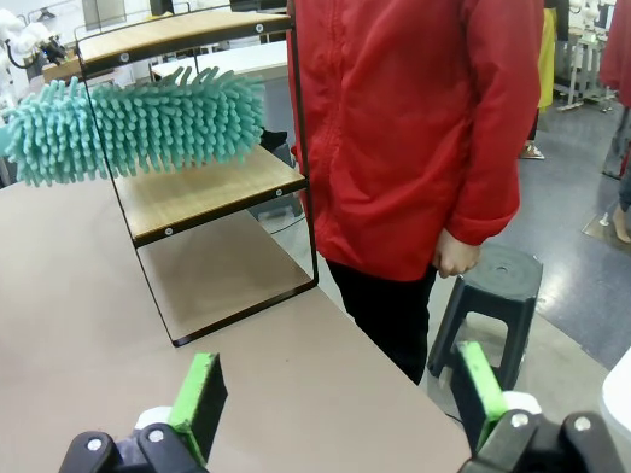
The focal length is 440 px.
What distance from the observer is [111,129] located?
15.77 inches

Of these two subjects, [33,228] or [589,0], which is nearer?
[33,228]

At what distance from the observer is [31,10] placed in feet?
14.476

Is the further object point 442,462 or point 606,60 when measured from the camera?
point 606,60

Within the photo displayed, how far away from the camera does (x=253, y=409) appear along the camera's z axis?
42.5 cm

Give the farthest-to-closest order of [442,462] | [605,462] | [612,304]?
[612,304], [442,462], [605,462]

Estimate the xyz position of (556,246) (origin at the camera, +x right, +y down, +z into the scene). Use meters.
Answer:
(1.141, 0.051, 1.841)

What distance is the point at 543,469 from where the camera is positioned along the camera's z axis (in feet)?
0.287

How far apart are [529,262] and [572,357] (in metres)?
0.434

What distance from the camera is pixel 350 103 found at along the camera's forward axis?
0.557m

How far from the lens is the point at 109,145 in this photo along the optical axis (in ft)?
1.316

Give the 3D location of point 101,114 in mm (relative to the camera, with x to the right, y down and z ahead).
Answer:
(-215, -123, 390)

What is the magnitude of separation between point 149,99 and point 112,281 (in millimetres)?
328

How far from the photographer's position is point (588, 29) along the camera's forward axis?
339.4 cm

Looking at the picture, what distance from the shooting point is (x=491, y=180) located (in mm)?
524

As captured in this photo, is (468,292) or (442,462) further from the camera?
(468,292)

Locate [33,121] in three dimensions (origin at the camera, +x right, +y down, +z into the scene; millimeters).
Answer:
(-285, -115, 363)

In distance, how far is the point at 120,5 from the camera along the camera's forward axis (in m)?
5.272

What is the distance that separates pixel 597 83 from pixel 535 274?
3943 mm

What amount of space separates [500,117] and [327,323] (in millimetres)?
327

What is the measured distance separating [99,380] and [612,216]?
236.1 centimetres

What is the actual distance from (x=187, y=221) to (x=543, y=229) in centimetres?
198.4

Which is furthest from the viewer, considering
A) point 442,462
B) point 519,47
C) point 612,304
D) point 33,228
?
point 612,304
